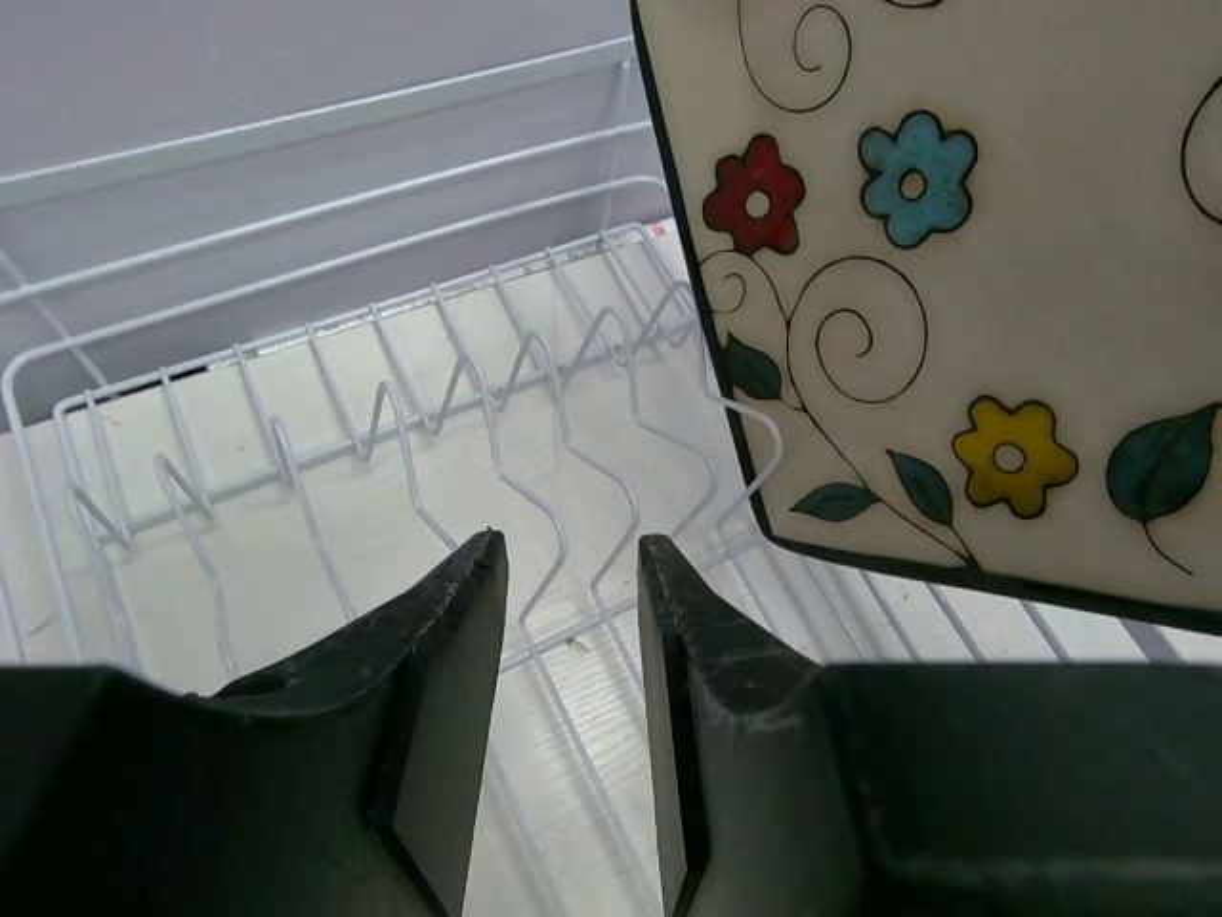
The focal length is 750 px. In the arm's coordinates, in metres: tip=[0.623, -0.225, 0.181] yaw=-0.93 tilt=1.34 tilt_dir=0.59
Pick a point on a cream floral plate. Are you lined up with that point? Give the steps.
Cream floral plate: pixel (850, 157)
Spot straight below the gripper: (507, 683)
Offset right in the image ≈ 0.081 m
Offset up in the image ≈ 0.127 m
Image right, in the arm's axes = (cos(yaw), sin(yaw)) = (cos(-0.93), sin(-0.93)) = (0.598, -0.802)
Image up, in the arm's axes = (-sin(yaw), cos(yaw)) = (0.802, 0.598)
Move = offset right × image right + offset up × image up = 0.081 × (0.598, -0.802) + 0.127 × (0.802, 0.598) = (0.150, 0.011) m
Goal = tip + move = (0.623, -0.225) + (0.150, 0.011) = (0.773, -0.214) m
Length of the move = √(0.150² + 0.011²) = 0.150 m
Lined up (within 0.02 m)? 0.150 ≥ 0.02, so no
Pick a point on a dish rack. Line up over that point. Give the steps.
Dish rack: pixel (218, 505)
Spot straight below the gripper: (507, 683)
Offset right in the image ≈ -0.119 m
Offset up in the image ≈ 0.065 m
Image right, in the arm's axes = (cos(yaw), sin(yaw)) = (cos(-0.93), sin(-0.93)) = (0.598, -0.802)
Image up, in the arm's axes = (-sin(yaw), cos(yaw)) = (0.802, 0.598)
Move = offset right × image right + offset up × image up = -0.119 × (0.598, -0.802) + 0.065 × (0.802, 0.598) = (-0.019, 0.134) m
Goal = tip + move = (0.623, -0.225) + (-0.019, 0.134) = (0.604, -0.091) m
Length of the move = √((-0.019)² + 0.134²) = 0.135 m
Lined up before the move (within 0.02 m)? 0.135 ≥ 0.02, so no
